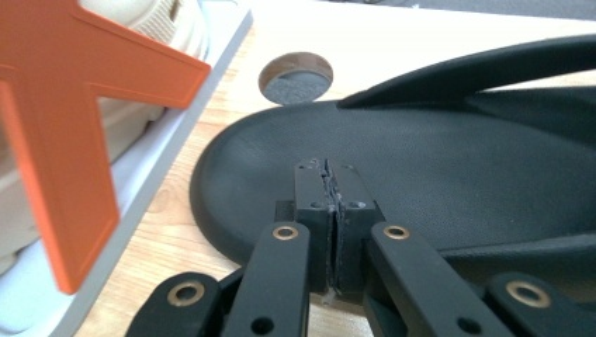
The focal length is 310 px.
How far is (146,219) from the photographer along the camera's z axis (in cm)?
16.2

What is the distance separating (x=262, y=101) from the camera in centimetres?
19.5

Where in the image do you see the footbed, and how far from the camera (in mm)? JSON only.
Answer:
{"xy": [435, 169], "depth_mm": 142}

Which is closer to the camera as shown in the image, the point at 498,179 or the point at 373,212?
the point at 373,212

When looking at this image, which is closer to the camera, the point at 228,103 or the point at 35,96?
the point at 35,96

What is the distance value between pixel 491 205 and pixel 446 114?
0.059 metres

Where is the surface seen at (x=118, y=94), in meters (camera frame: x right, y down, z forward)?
(-0.079, -0.033, 0.135)

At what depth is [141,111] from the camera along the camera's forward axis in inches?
6.75

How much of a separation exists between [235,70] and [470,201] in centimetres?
16.6

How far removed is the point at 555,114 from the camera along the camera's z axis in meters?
0.138

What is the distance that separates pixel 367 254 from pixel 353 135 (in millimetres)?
99

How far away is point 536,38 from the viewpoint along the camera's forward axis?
0.634 ft

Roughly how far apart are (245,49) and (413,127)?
0.439 ft

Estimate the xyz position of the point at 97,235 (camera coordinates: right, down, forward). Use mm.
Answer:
(-90, 30, 137)

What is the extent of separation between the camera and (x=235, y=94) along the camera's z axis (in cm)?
20.1

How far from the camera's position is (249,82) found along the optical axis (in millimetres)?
205

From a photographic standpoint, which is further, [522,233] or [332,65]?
[332,65]

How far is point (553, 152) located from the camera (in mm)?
134
